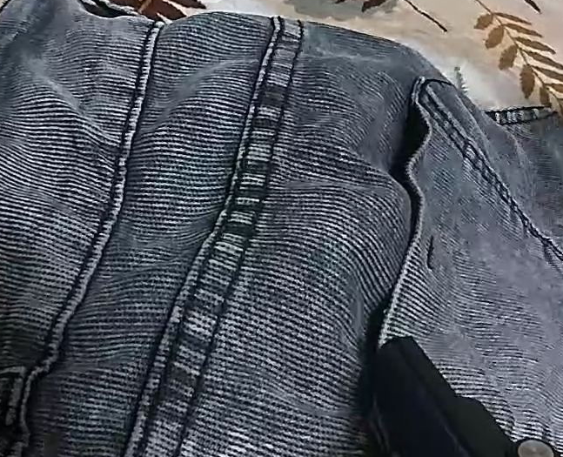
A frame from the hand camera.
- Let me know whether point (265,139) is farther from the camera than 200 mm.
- no
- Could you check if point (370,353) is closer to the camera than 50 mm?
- no
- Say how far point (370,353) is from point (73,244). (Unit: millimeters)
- 71 mm
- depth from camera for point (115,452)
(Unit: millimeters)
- 88 mm
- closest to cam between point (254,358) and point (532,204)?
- point (254,358)
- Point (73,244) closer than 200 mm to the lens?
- yes
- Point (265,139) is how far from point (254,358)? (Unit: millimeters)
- 58 mm
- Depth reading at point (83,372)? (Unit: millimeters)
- 97 mm
